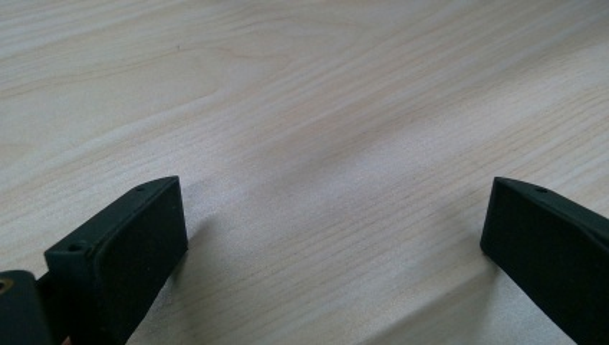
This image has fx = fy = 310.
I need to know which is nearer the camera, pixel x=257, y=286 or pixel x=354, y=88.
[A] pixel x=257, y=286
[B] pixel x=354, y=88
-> [A] pixel x=257, y=286
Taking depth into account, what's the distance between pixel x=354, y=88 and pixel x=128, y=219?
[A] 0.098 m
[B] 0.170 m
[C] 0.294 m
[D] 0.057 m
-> [A] 0.098 m
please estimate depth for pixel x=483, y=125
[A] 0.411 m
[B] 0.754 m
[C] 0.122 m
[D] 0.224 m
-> [C] 0.122 m
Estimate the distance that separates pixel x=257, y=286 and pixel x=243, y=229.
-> 0.019 m
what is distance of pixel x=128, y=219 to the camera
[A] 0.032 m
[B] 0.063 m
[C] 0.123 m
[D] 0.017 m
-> [B] 0.063 m
